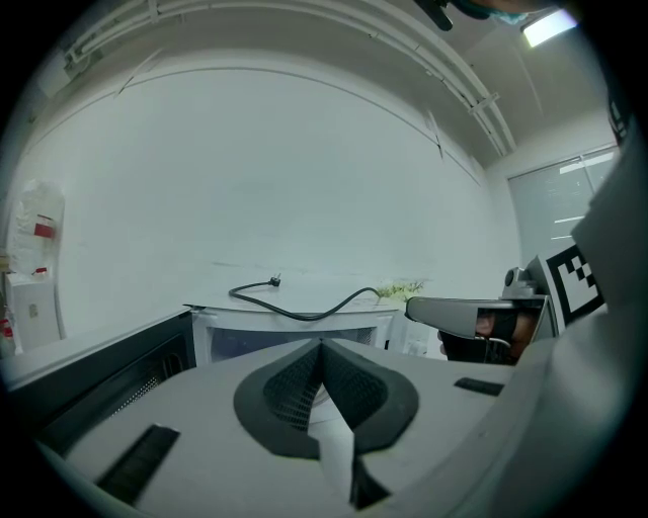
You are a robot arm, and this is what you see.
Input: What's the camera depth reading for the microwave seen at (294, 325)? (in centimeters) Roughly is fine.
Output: 22 centimetres.
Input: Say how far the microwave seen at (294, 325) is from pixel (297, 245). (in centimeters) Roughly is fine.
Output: 35 centimetres.
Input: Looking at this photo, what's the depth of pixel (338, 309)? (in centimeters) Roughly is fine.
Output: 25 centimetres.
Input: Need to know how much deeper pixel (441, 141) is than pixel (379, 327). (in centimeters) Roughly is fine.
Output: 79 centimetres.
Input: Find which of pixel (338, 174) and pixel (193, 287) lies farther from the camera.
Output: Pixel (338, 174).
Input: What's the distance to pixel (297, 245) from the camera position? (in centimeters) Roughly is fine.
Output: 53 centimetres.
